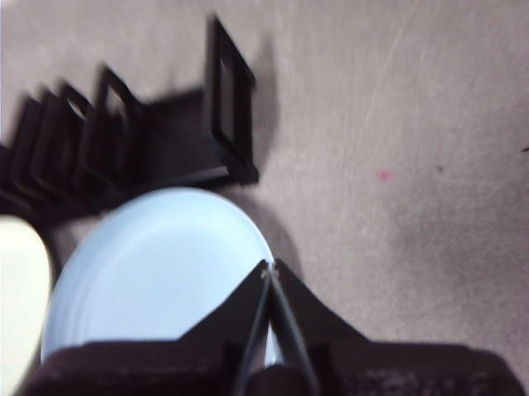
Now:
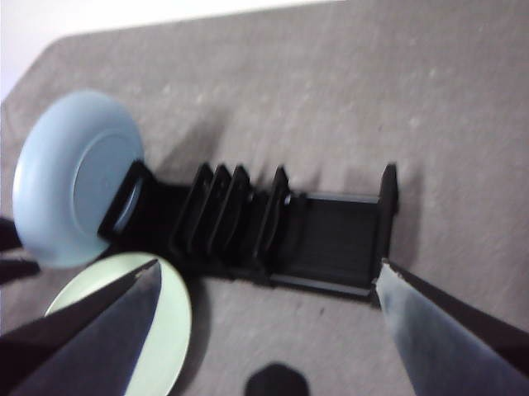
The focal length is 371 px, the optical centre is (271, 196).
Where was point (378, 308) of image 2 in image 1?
[251, 184]
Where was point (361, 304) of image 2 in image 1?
[230, 186]
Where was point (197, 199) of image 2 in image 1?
[22, 133]
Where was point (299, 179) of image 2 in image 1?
[154, 92]
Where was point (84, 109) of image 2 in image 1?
out of view
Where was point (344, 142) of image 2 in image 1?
[192, 40]
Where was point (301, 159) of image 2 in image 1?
[153, 72]
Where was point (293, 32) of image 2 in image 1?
out of view
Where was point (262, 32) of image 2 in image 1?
out of view
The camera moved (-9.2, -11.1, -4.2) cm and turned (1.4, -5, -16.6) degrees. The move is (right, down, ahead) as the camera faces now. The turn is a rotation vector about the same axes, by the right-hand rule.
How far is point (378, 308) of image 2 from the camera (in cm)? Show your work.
In image 1: (251, 184)
Lens distortion: small
Corrected for the turn = (251, 184) rotated by (-1.4, 5, 16.6) degrees = (286, 192)
Parallax in y = 192 − 308 = -116 px
Pixels from centre = 192 − 196 = -4 px
Depth = (focal length × move down − pixels from centre × move ahead) ÷ parallax = (371 × (-11.1) − (-4) × (-4.2)) ÷ (-116) = (-4118.1 − 16.8) ÷ (-116) = -4134.9 ÷ (-116) = 35.6 cm
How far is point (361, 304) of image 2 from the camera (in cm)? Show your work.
In image 1: (230, 186)
Lens distortion: small
Corrected for the turn = (230, 186) rotated by (-1.4, 5, 16.6) degrees = (265, 188)
Parallax in y = 188 − 304 = -116 px
Pixels from centre = 188 − 196 = -8 px
Depth = (focal length × move down − pixels from centre × move ahead) ÷ parallax = (371 × (-11.1) − (-8) × (-4.2)) ÷ (-116) = (-4118.1 − 33.6) ÷ (-116) = -4151.7 ÷ (-116) = 35.8 cm
